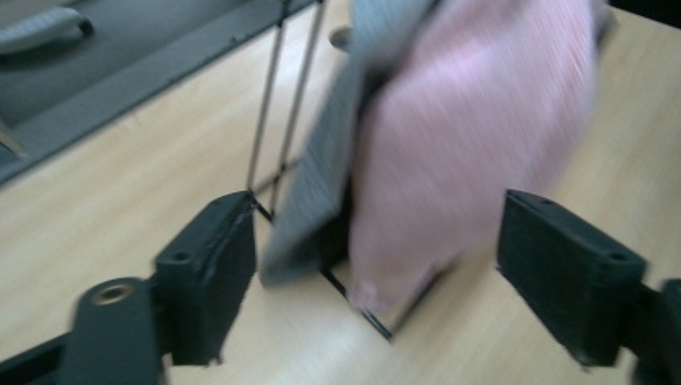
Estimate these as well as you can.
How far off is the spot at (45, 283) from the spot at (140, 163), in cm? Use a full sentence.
From the spot at (140, 163) to the spot at (45, 283) it is 11.8 cm.
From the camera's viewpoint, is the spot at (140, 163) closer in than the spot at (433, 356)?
no
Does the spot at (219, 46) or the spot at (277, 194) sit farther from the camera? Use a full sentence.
Of the spot at (219, 46) and the spot at (277, 194), the more distant from the viewpoint is the spot at (219, 46).
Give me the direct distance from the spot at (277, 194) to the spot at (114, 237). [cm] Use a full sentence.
The actual distance between the spot at (277, 194) and the spot at (114, 237) is close to 13.3 cm.
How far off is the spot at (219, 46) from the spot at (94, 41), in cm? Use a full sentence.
The segment joining the spot at (94, 41) and the spot at (219, 46) has a length of 52.4 cm.
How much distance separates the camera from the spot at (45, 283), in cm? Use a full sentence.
The spot at (45, 283) has a depth from the camera of 26.4 cm.
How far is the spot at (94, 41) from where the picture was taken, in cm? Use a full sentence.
The distance from the camera to the spot at (94, 41) is 142.1 cm.
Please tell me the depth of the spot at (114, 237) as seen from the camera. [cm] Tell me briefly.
The spot at (114, 237) is at a depth of 28.3 cm.
